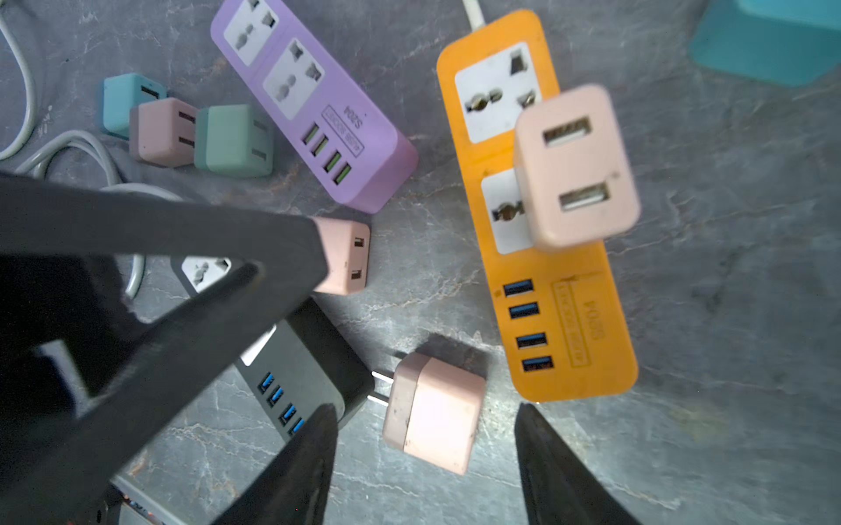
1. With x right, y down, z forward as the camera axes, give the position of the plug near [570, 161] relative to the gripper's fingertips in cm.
(4.2, -7.5, -1.1)
